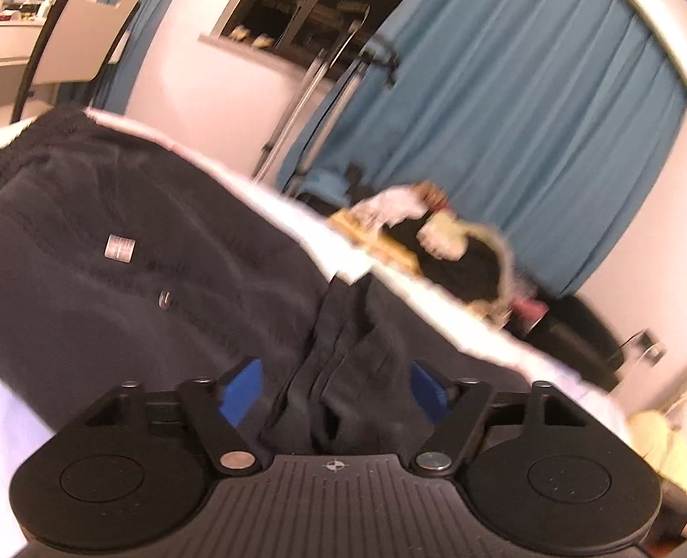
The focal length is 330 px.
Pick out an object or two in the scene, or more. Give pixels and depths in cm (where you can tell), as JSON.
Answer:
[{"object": "white bed", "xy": [321, 235], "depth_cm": 45.5}, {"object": "chair", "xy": [73, 36]}, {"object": "dark navy knit garment", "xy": [131, 262], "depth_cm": 18.5}]

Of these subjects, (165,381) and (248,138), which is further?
(248,138)

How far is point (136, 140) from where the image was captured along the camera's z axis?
24.0 centimetres

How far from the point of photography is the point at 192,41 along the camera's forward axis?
1.12 m

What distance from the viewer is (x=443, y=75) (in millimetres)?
1160

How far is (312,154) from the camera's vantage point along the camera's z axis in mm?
1053

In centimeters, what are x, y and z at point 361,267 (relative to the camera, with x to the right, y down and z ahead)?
(2.4, -1.6, 44.7)

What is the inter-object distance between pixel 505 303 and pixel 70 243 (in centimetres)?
129.2

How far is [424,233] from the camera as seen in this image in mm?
1056

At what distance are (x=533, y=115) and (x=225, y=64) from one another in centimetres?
139.4

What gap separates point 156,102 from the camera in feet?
4.08

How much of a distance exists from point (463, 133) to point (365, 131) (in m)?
0.43

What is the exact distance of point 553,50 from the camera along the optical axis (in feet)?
3.39

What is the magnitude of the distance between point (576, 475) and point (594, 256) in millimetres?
2081

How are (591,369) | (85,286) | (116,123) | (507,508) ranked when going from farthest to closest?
(591,369) > (116,123) > (85,286) > (507,508)

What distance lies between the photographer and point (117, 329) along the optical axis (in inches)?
5.88

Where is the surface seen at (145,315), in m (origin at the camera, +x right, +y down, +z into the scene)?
(-0.114, 0.021, 0.168)

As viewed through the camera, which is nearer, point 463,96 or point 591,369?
point 591,369
